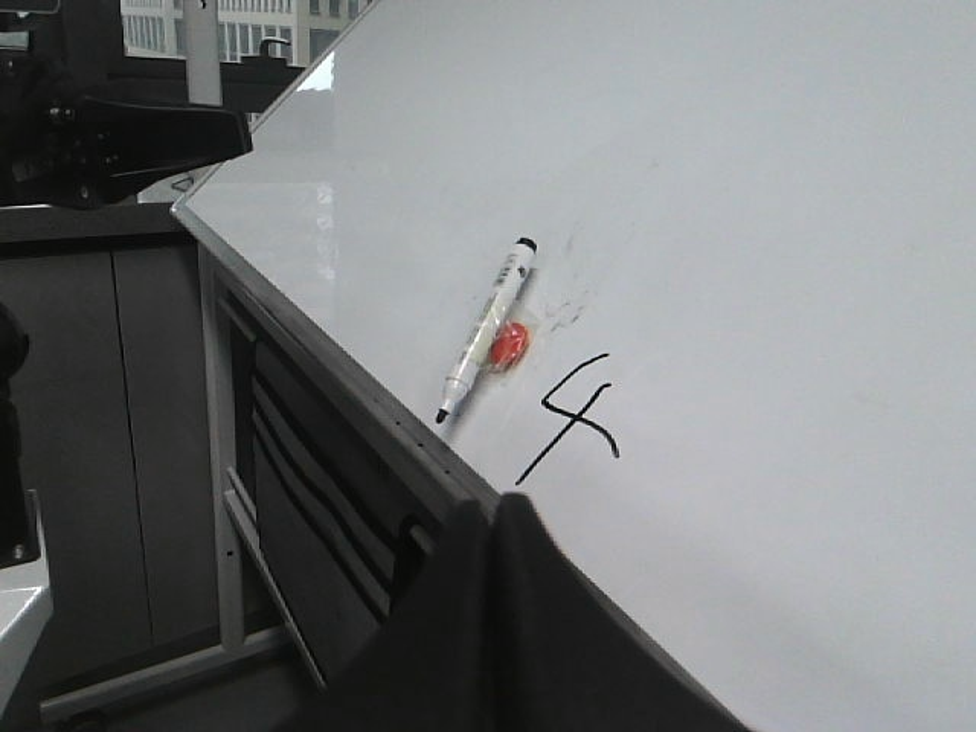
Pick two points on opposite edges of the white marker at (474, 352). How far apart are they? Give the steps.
Real span ≈ 12.9 cm
Opposite edges: (439, 423), (530, 240)
Span in pixels = sqrt((530 - 439)^2 + (423 - 240)^2) = 204 px
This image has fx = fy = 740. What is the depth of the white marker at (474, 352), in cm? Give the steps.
Depth = focal length * real span / span in pixels = 740 * 12.9 / 204 = 46.8 cm
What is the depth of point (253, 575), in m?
1.270
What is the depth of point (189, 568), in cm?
122.1
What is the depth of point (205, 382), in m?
1.122
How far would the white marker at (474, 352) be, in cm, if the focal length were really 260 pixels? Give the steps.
Depth = focal length * real span / span in pixels = 260 * 12.9 / 204 = 16.4 cm
